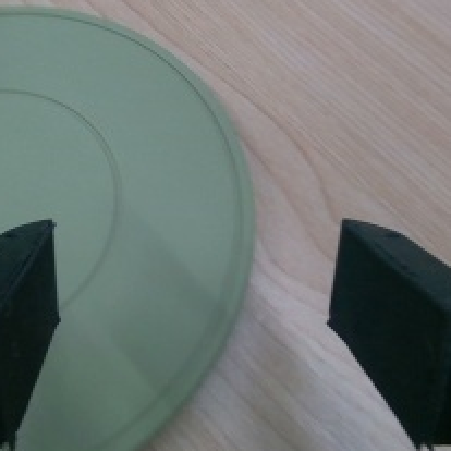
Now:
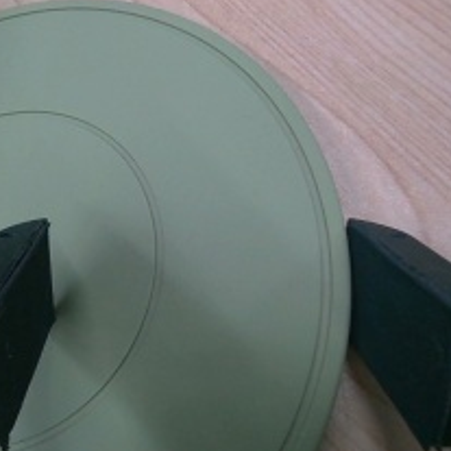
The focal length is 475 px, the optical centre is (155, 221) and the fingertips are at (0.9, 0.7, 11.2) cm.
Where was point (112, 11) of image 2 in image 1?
[90, 19]
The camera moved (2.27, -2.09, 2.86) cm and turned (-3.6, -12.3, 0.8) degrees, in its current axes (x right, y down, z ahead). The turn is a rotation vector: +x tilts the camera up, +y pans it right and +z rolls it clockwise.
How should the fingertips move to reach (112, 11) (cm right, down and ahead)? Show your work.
Match in image 1: (90, 19)
Lens distortion: small
Corrected for the turn = (90, 19) rotated by (3.6, 12.3, -0.8) degrees = (189, -16)
Shift in x = 189 - 112 = 77 px
Pixels from centre = 189 - 155 = 34 px
Depth = (focal length · move right - pixels from centre · move ahead) / shift = (475 · 2.27 - 34 · 2.86) / 77 = (1078.25 - 97.24) / 77 = 981.01 / 77 = 12.7 cm
Right of the camera = (x - centre x) · depth / focal length = (112 - 155) · 12.7 / 475 = -1.1 cm
Down from the camera = (y - centre y) · depth / focal length = (11 - 221) · 12.7 / 475 = -5.6 cm
From the fingertips = (right, down, depth) - fingertips = (-1.1, -5.6, 12.7) - (0.9, 0.7, 11.2) = (-2.0, -6.3, 1.5) cm
Is that point where the fingertips would close? no
